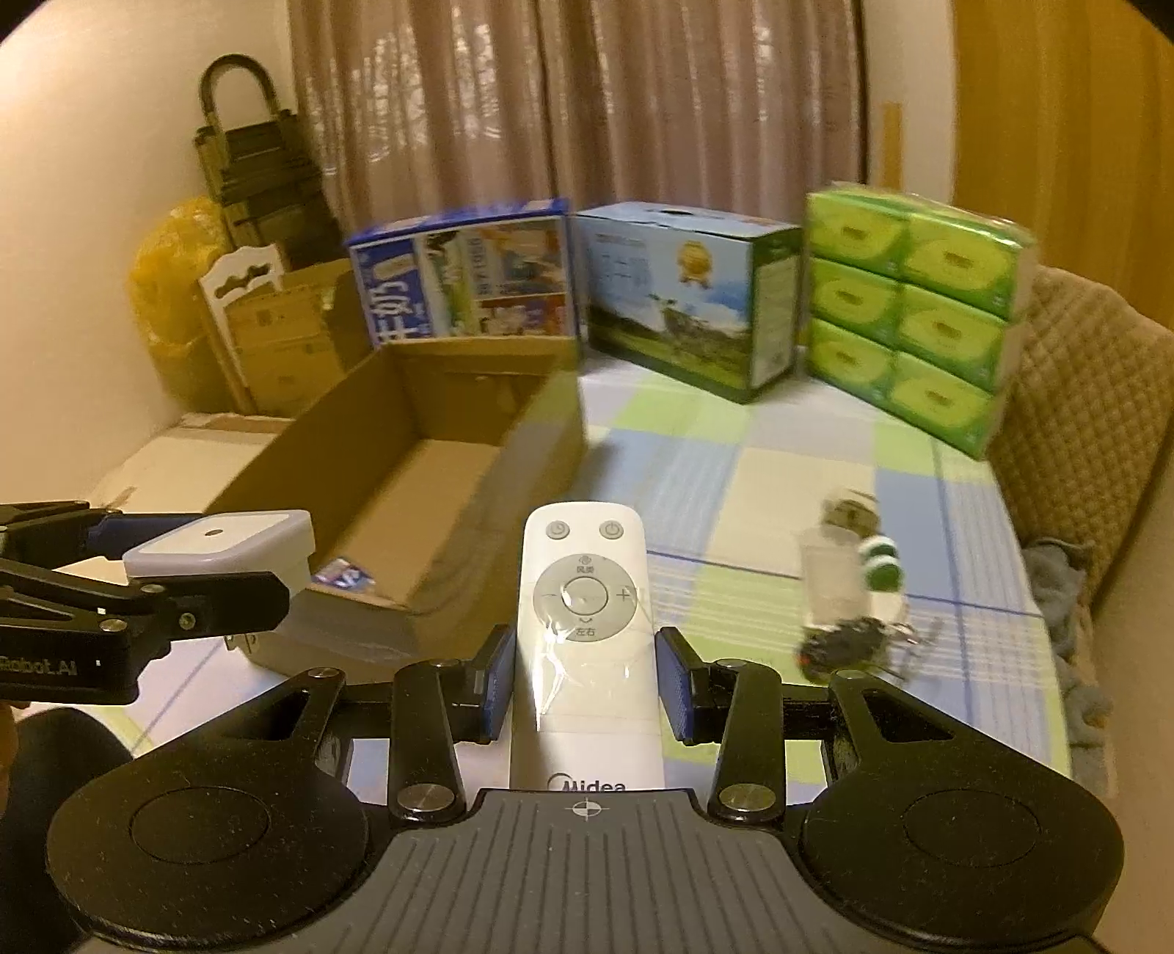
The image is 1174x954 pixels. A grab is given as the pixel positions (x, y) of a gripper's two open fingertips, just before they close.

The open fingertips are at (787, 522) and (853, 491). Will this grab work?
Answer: No

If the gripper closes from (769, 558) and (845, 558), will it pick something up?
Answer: No

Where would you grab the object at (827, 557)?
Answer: [[809, 531], [889, 532]]

